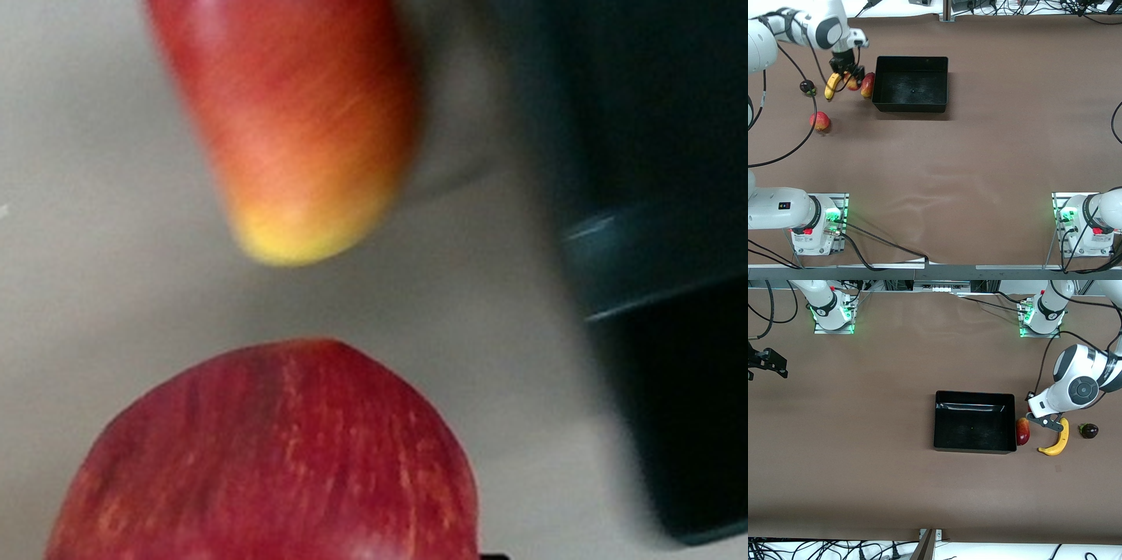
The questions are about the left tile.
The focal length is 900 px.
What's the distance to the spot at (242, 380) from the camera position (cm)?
14.2cm

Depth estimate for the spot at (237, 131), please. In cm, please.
22.3cm

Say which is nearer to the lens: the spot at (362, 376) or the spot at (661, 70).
the spot at (362, 376)

